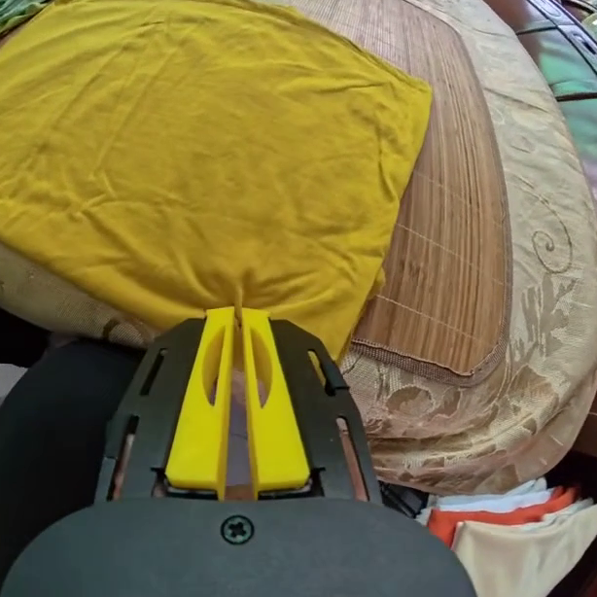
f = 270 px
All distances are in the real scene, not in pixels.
**The spot at pixel (411,147) and the spot at pixel (286,484): distance? Reply in plain English.**
They're about 31.7 centimetres apart.

**Tell me the distance between the spot at pixel (69,447) and the spot at pixel (216,213). Reply in plain English.**
Best guess: 20.0 centimetres.

**Which is the closer of the two, the spot at pixel (83,156) or the spot at pixel (13,244)? Reply in plain English.**
The spot at pixel (13,244) sits closer.

**Report the point-to-point distance between the spot at pixel (13,244) and the spot at pixel (177,177). Reply in plain English.**
Roughly 15.5 centimetres.

**What's the range from the camera to the spot at pixel (69,447)? Reply in plain English.**
About 11.4 centimetres from the camera.

**the depth at the spot at pixel (177,177)? Reply in plain English.**
I'd say 19.5 centimetres.

